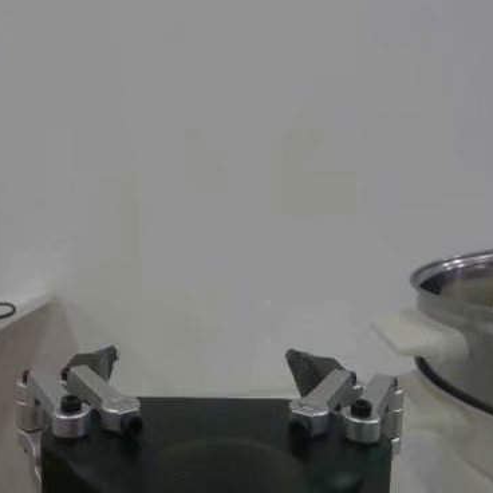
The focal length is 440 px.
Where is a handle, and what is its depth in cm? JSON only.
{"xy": [415, 334], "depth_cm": 33.1}
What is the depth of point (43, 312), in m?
0.73
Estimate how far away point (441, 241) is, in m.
0.63
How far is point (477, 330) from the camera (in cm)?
29.5
